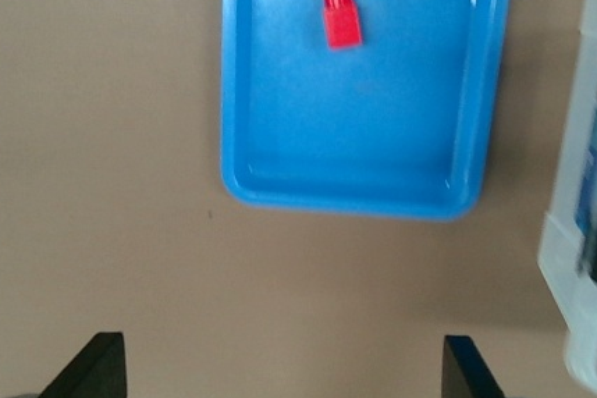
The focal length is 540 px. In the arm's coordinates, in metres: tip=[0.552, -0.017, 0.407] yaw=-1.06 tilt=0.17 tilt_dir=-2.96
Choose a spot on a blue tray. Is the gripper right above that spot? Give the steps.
Blue tray: at (376, 125)
Going straight down, the gripper lands at: (328, 125)
Gap right in the image ≈ 0.050 m
Gap up in the image ≈ -0.001 m
Image right, in the arm's axes = (cos(yaw), sin(yaw)) = (cos(-1.06), sin(-1.06)) = (0.489, -0.872)
Image up, in the arm's axes = (-sin(yaw), cos(yaw)) = (0.872, 0.489)
Move = gap right · image right + gap up · image up = 0.050 · (0.489, -0.872) + (-0.001) · (0.872, 0.489) = (0.024, -0.044) m
Goal = tip + move = (0.552, -0.017) + (0.024, -0.044) = (0.576, -0.061) m
Distance to move = √(0.024² + (-0.044)²) = 0.050 m
Lined up (within 0.02 m)? 0.050 ≥ 0.02, so no
